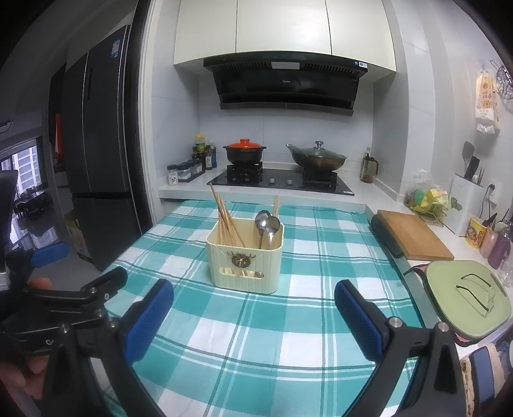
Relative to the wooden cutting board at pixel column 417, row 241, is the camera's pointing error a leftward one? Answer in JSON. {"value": "yes"}
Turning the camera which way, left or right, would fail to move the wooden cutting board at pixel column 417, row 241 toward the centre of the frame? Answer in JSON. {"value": "left"}
